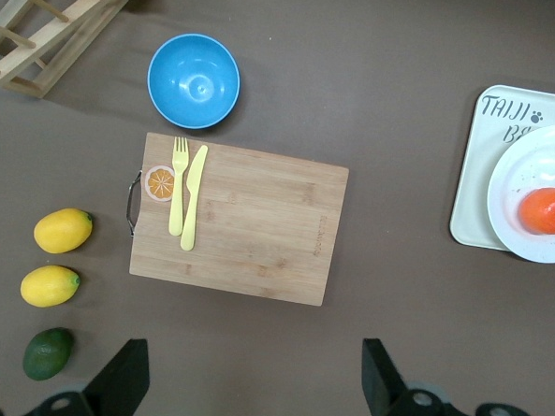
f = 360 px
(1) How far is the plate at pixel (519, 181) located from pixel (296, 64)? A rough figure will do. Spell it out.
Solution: Forty-two centimetres.
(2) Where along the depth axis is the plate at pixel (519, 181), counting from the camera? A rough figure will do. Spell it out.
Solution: Sixty centimetres.
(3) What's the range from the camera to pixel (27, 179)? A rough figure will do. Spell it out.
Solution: Sixty centimetres.
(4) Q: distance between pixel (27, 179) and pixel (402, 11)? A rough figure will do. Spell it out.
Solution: Sixty-seven centimetres.
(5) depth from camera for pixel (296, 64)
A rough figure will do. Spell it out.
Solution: Fifty-eight centimetres.
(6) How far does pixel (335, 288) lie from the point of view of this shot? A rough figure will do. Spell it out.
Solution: Sixty-two centimetres.
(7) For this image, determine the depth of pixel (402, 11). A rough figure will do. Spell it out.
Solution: Fifty-seven centimetres.
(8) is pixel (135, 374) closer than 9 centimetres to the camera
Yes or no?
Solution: No.
